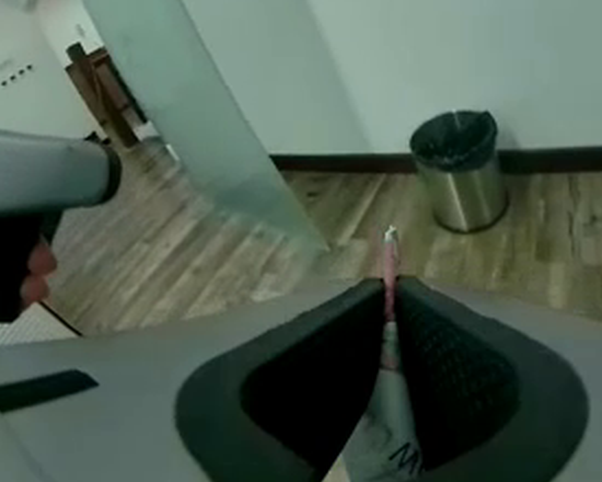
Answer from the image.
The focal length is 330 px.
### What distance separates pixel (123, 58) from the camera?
I'd estimate 112.9 centimetres.

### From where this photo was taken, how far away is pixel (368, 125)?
114.2 centimetres, roughly.

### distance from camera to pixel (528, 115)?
The depth is 75.3 centimetres.

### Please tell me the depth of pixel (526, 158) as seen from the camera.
Depth: 86.9 centimetres.

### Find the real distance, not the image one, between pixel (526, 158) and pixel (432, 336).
Approximately 105.2 centimetres.

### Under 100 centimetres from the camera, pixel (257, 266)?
no

